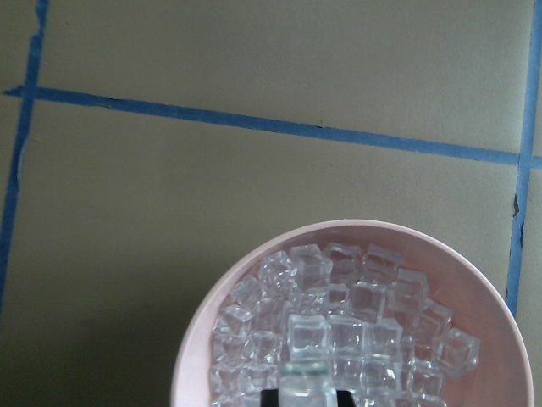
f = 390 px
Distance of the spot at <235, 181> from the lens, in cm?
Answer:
The camera is 31.6 centimetres from the spot at <235, 181>.
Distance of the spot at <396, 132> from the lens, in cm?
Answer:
The camera is 32.4 centimetres from the spot at <396, 132>.
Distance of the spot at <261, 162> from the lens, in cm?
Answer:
The camera is 31.8 centimetres from the spot at <261, 162>.
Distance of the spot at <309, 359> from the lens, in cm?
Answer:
The camera is 24.9 centimetres from the spot at <309, 359>.
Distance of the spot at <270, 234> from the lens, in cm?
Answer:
The camera is 31.6 centimetres from the spot at <270, 234>.
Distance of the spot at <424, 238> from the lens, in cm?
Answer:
The camera is 21.9 centimetres from the spot at <424, 238>.
